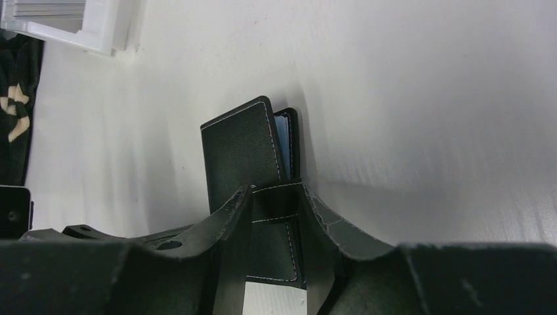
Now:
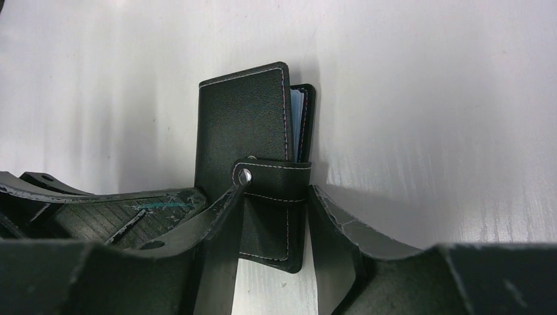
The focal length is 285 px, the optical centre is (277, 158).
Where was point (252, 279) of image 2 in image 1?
[274, 301]
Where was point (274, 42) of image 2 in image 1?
[261, 77]
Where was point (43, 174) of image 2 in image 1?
[82, 226]
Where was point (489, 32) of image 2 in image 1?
[447, 38]
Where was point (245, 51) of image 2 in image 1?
[238, 88]
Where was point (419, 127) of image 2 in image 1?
[400, 136]
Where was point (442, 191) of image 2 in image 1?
[431, 194]
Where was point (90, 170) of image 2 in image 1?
[123, 215]
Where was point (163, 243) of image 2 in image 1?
on the gripper
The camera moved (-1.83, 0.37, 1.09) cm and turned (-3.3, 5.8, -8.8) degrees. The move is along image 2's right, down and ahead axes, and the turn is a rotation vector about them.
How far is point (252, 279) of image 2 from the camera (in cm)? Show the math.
In image 1: (274, 301)
Lens distortion: small
Corrected for the turn = (274, 301) rotated by (3.3, -5.8, 8.8) degrees = (225, 278)
Shift in x = 225 - 252 = -27 px
Pixels from centre = 225 - 277 = -52 px
Depth = (focal length * move right - pixels from centre * move ahead) / shift = (285 * (-1.83) - (-52) * 1.09) / (-27) = (-521.55 - (-56.68)) / (-27) = -464.87 / (-27) = 17.2 cm
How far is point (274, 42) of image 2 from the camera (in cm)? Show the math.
In image 1: (261, 77)
Lens distortion: small
Corrected for the turn = (261, 77) rotated by (3.3, -5.8, 8.8) degrees = (246, 54)
Shift in x = 246 - 274 = -28 px
Pixels from centre = 246 - 277 = -31 px
Depth = (focal length * move right - pixels from centre * move ahead) / shift = (285 * (-1.83) - (-31) * 1.09) / (-28) = (-521.55 - (-33.79)) / (-28) = -487.76 / (-28) = 17.4 cm
